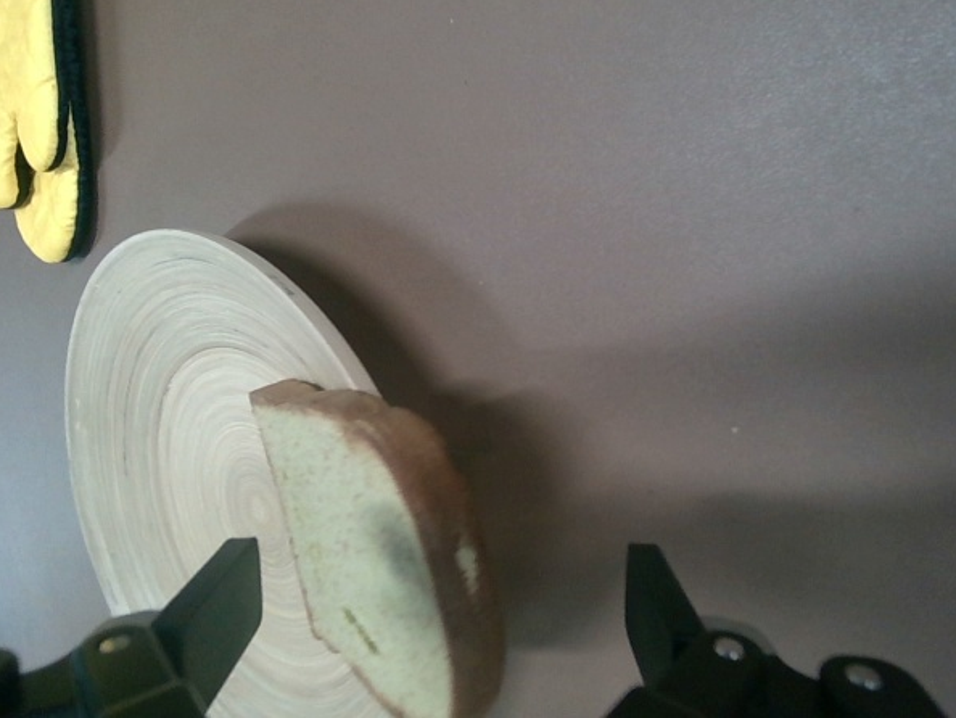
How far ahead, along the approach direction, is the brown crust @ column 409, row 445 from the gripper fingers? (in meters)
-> 0.017 m
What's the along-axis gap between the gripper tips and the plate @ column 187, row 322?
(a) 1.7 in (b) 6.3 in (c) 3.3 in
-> b
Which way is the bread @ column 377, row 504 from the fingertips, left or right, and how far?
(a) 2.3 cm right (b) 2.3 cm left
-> b
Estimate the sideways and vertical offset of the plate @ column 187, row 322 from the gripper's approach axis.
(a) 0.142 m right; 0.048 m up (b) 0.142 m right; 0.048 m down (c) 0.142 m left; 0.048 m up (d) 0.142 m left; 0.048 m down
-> c
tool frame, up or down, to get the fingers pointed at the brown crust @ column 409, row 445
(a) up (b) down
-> a
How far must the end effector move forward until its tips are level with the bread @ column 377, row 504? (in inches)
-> 0.9 in
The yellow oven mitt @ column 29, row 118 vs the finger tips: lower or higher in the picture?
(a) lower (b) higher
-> b
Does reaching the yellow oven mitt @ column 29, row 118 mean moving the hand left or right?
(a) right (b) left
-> b
